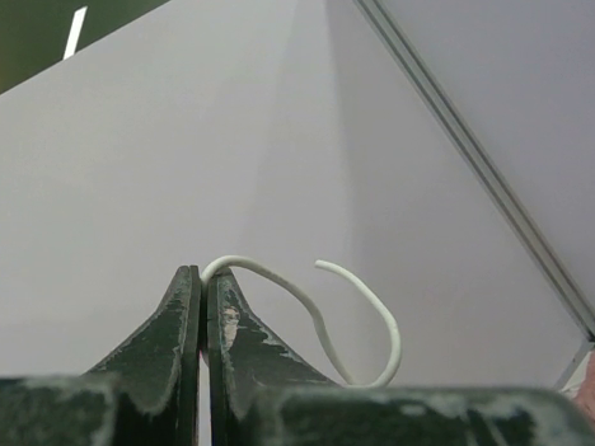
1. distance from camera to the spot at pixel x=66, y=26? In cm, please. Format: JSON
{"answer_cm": 331.2}
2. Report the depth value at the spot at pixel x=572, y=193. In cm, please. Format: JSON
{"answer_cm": 100.2}
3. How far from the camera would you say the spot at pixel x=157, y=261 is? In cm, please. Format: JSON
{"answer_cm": 76.9}
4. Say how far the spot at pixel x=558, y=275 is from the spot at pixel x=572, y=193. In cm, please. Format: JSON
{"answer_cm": 18.8}
